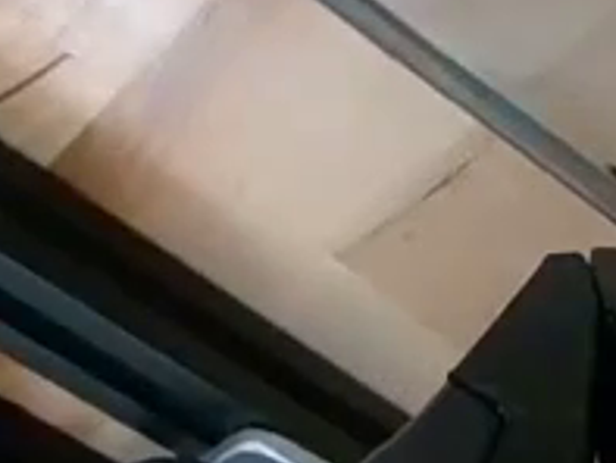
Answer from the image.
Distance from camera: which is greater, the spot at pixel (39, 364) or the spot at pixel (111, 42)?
The spot at pixel (39, 364)
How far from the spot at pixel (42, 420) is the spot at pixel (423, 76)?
About 11.0 centimetres
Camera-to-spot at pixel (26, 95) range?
About 16.5 centimetres
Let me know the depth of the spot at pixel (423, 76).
About 15.1 centimetres
